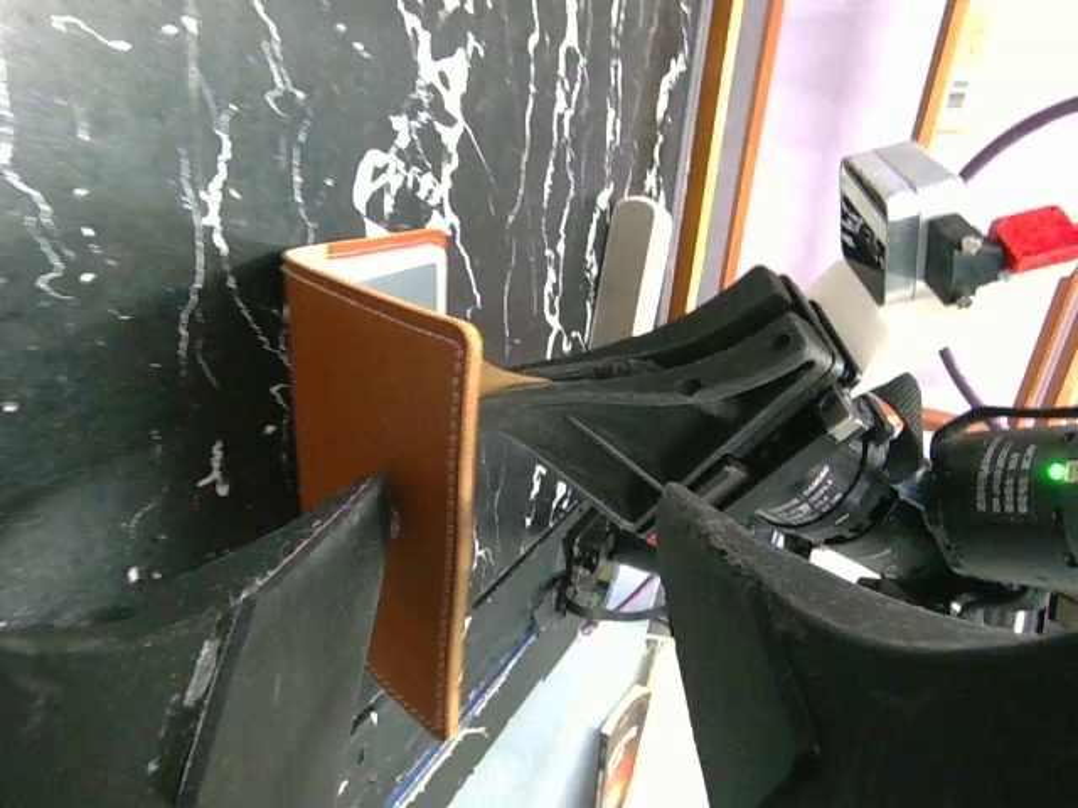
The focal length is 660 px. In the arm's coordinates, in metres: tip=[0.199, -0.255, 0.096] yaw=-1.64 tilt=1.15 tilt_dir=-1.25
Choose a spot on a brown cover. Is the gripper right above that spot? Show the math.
Brown cover: pixel (383, 369)
Spot straight below the gripper: (347, 441)
Offset right in the picture: about -0.004 m
Offset up in the picture: about 0.025 m
Picture right, in the arm's axes = (cos(yaw), sin(yaw)) = (cos(-1.64), sin(-1.64)) = (-0.069, -0.998)
Picture up, in the arm's axes = (-sin(yaw), cos(yaw)) = (0.998, -0.069)
Move = offset right * picture right + offset up * picture up = -0.004 * (-0.069, -0.998) + 0.025 * (0.998, -0.069) = (0.025, 0.002) m
Target = tip + move = (0.199, -0.255) + (0.025, 0.002) = (0.224, -0.253) m
Length of the move = sqrt(0.025^2 + 0.002^2) = 0.025 m
Lined up (within 0.02 m)? 0.025 >= 0.02, so no
